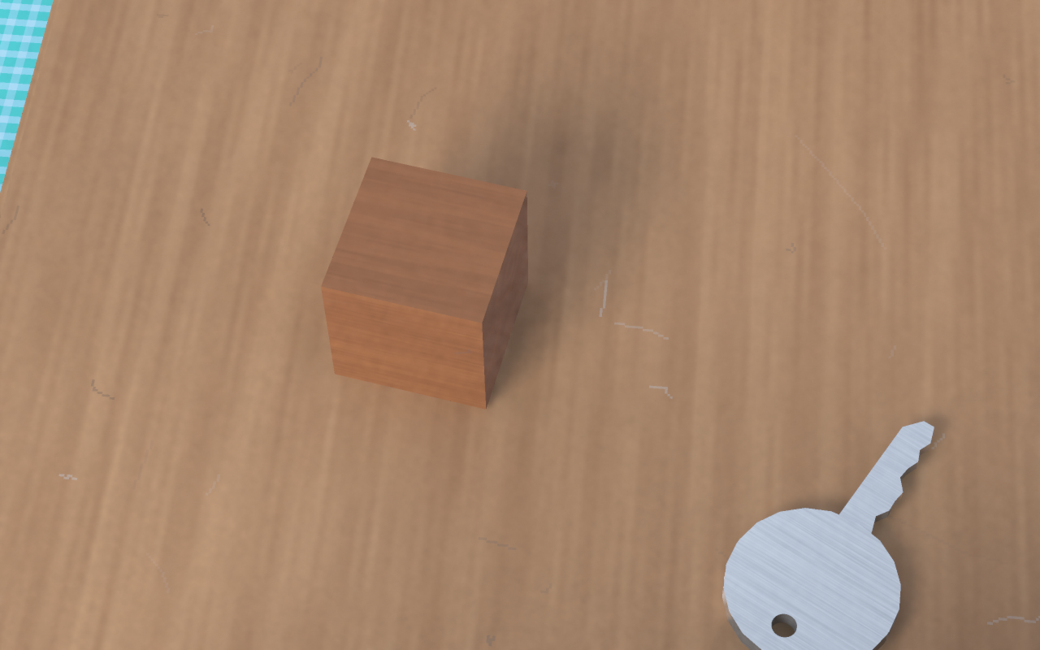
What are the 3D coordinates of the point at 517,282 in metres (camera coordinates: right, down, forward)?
(0.000, -0.007, 0.370)

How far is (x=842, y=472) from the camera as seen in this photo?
0.361 m

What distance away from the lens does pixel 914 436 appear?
36.1 centimetres

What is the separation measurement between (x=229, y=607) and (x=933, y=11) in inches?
6.85

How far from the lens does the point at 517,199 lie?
358 millimetres

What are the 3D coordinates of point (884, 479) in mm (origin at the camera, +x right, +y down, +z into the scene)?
(59, 25, 357)

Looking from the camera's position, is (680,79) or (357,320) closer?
(357,320)

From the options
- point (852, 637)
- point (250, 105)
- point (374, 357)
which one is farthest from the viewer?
point (250, 105)

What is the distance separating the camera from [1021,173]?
39.3cm

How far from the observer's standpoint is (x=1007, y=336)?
0.374 meters

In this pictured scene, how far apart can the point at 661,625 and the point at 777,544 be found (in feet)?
0.074

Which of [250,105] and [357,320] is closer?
[357,320]

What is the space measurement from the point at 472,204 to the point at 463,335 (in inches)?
0.89

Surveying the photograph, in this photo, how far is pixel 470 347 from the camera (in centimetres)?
35.2

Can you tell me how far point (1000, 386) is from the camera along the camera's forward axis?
36.9 cm

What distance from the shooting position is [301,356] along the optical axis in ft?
1.226

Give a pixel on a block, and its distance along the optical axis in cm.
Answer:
(427,282), 35.0 cm
